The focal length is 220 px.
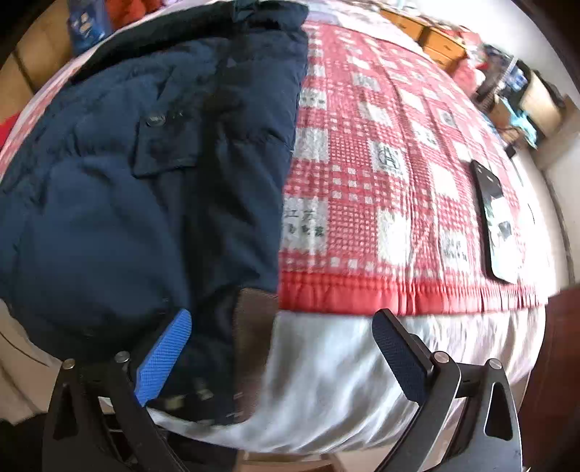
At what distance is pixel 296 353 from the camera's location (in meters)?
0.136

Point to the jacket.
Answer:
(145, 203)

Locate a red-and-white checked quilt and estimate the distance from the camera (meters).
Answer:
[381,174], 0.185 meters

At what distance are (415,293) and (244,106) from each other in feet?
0.694

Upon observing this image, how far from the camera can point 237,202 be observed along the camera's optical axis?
140 millimetres

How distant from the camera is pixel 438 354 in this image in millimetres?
63

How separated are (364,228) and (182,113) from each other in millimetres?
195

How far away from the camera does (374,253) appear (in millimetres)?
162

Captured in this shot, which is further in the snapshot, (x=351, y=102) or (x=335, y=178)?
(x=351, y=102)

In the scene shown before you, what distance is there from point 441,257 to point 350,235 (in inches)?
3.85

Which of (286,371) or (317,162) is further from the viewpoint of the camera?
(317,162)

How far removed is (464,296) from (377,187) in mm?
138

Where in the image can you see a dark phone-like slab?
[495,218]

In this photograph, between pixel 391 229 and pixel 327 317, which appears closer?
pixel 327 317

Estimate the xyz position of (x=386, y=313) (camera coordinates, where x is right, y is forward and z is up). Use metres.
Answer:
(0.050, 0.097, -0.034)

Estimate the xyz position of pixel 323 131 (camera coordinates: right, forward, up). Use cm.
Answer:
(3.8, 19.4, 10.9)

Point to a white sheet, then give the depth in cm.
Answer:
(344,381), 13.3 cm

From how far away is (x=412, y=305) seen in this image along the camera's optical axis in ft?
0.500

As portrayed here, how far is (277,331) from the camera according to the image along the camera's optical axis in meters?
0.139

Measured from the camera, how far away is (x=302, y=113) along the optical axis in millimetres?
201

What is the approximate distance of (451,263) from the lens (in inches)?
6.64

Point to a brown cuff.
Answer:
(254,327)
